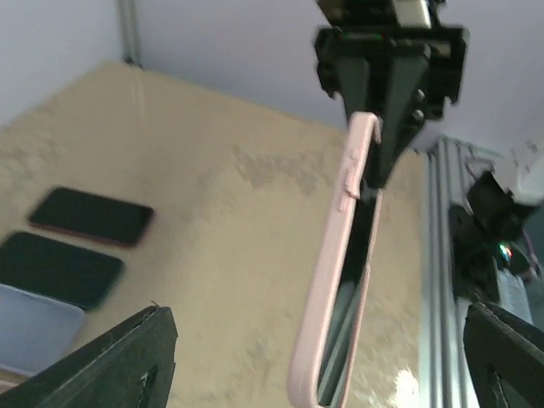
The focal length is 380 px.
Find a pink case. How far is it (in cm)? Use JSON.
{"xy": [364, 129], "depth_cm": 20.0}
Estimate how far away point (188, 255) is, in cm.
51.2
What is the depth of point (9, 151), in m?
0.575
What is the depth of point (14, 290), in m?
0.422
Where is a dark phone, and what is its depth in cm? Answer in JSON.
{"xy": [76, 212], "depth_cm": 51.3}
